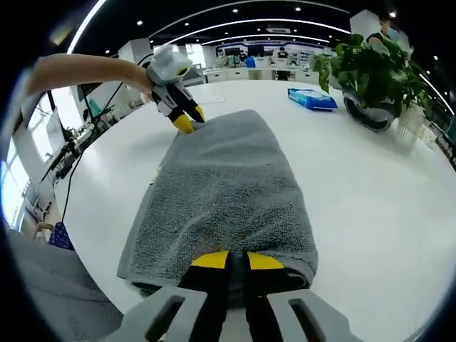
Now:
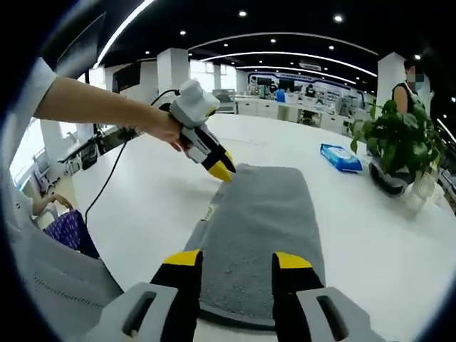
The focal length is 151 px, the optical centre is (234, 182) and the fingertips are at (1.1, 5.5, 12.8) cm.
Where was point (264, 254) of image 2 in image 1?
[214, 198]
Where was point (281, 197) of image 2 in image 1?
[236, 136]
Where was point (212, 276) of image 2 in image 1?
[159, 241]
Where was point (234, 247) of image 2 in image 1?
[182, 199]
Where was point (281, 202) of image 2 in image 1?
[236, 140]
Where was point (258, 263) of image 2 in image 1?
[206, 212]
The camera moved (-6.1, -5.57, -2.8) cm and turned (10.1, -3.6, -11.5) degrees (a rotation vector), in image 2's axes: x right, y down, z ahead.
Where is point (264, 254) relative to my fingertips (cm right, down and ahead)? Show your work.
In image 1: (214, 198)
Lens distortion: too large to triangulate
Estimated depth ≈ 19.4 cm
Right of the camera ≈ 4.3 cm
Down from the camera ≈ 10.2 cm
From the fingertips = (right, down, depth) − fingertips = (4.3, 10.2, 19.4) − (1.1, 5.5, 12.8) = (3.2, 4.7, 6.6) cm
Between the fingers? no
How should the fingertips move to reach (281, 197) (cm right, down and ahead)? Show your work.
In image 1: (236, 136)
Lens distortion: small
Corrected for the turn = (236, 136) rotated by (-10.1, 3.6, 11.5) degrees = (251, 166)
Shift in y = 166 − 197 = -31 px
Pixels from centre = 166 − 182 = -16 px
Depth = (focal length × move down − pixels from centre × move ahead) ÷ shift = (151 × (-5.57) − (-16) × (-2.8)) ÷ (-31) = (-841.07 − 44.8) ÷ (-31) = -885.87 ÷ (-31) = 28.6 cm
Right of the camera ≈ 9.2 cm
Down from the camera ≈ 3.1 cm
From the fingertips = (right, down, depth) − fingertips = (9.2, 3.1, 28.6) − (1.1, 5.5, 12.8) = (8.1, -2.4, 15.8) cm
Between the fingers? no
